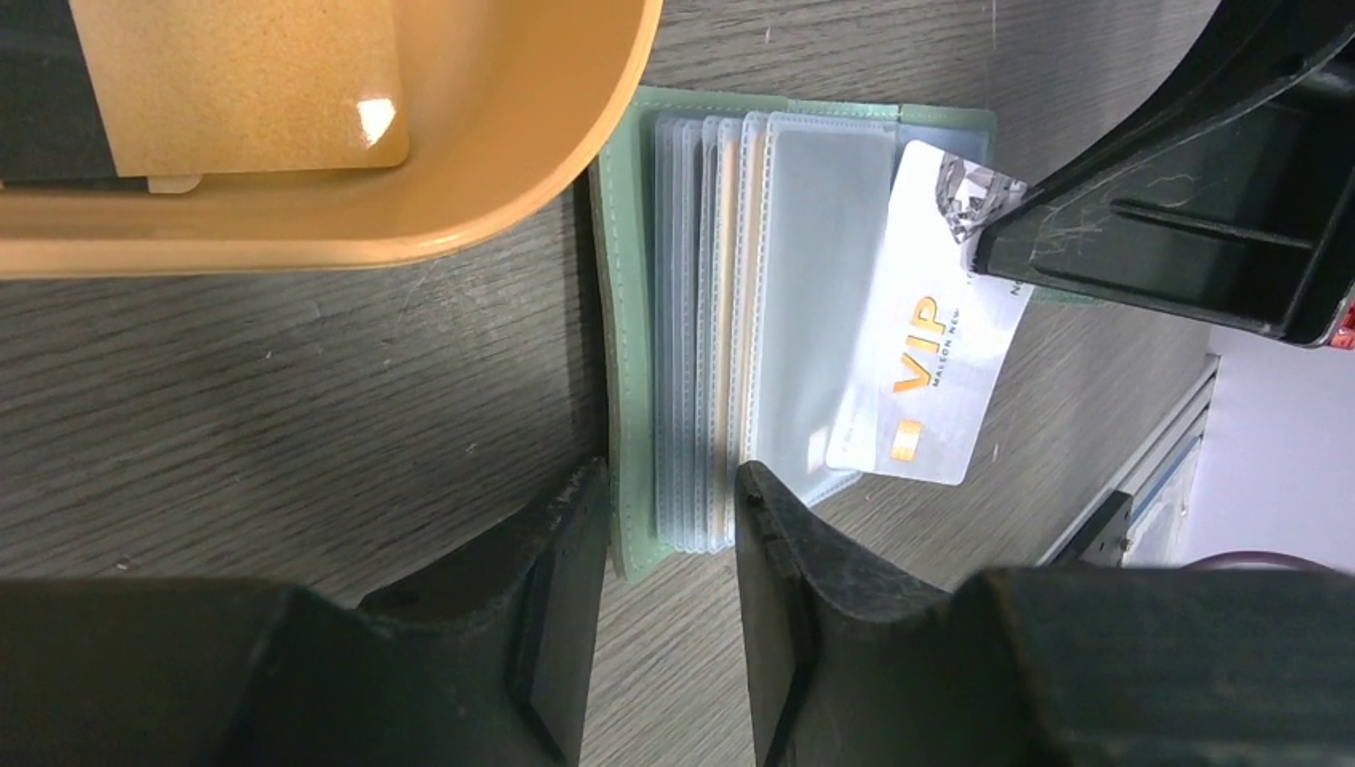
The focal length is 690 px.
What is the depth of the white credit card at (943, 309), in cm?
18.3
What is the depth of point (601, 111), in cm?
8.1
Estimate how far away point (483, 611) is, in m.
0.067
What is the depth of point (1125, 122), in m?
0.191
